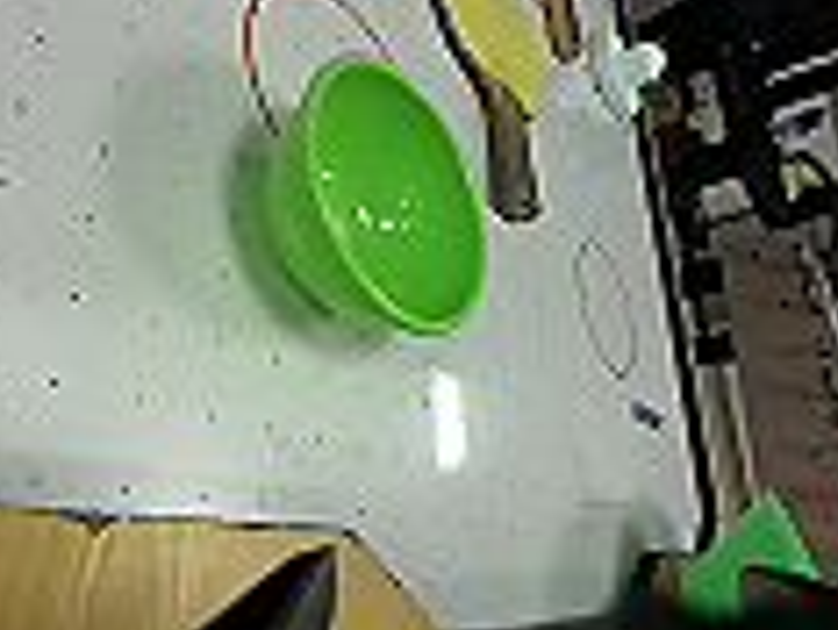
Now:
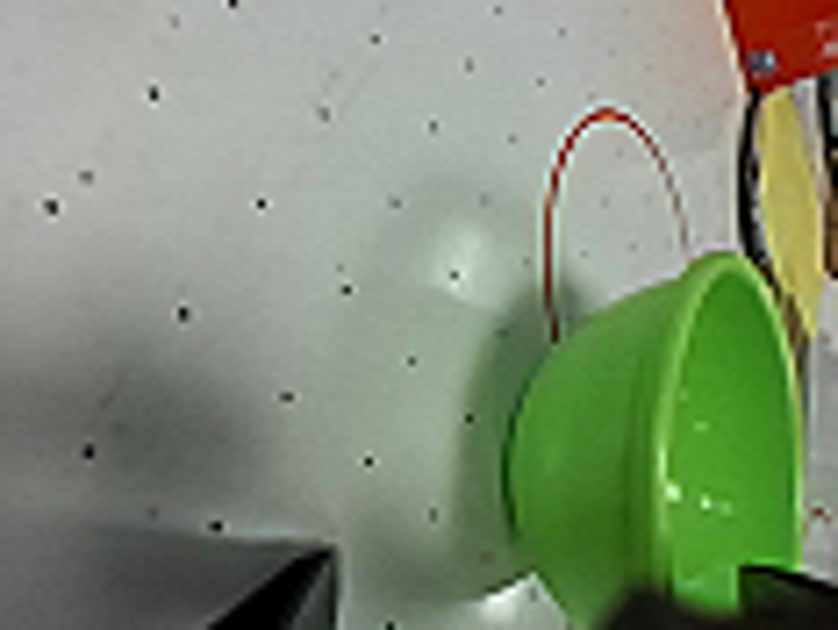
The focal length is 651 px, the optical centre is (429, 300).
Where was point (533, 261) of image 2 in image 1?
[249, 102]
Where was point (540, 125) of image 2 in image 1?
[220, 2]
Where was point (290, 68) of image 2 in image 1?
[2, 15]
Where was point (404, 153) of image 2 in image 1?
[112, 51]
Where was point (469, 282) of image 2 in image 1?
[197, 128]
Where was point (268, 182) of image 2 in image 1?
[19, 93]
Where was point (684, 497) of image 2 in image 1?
[410, 230]
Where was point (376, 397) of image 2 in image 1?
[154, 211]
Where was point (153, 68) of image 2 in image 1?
out of view
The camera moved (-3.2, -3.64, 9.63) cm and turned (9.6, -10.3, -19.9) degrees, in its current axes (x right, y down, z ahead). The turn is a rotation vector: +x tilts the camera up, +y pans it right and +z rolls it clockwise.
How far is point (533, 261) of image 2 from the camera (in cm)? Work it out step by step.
Match in image 1: (249, 102)
Lens distortion: small
With the camera's turn undone = (249, 102) rotated by (-9.6, 10.3, 19.9) degrees = (427, 192)
Parallax in x = 427 - 533 = -106 px
Pixels from centre = 427 - 429 = -2 px
Depth = (focal length * move right - pixels from centre * move ahead) / parallax = (651 * (-3.2) - (-2) * 9.63) / (-106) = (-2083.2 - (-19.26)) / (-106) = -2063.94 / (-106) = 19.5 cm
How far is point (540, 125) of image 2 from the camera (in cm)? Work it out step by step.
Match in image 1: (220, 2)
Lens distortion: small
With the camera's turn undone = (220, 2) rotated by (-9.6, 10.3, 19.9) degrees = (435, 101)
Parallax in x = 435 - 540 = -105 px
Pixels from centre = 435 - 429 = 6 px
Depth = (focal length * move right - pixels from centre * move ahead) / parallax = (651 * (-3.2) - 6 * 9.63) / (-105) = (-2083.2 - 57.78) / (-105) = -2140.98 / (-105) = 20.4 cm
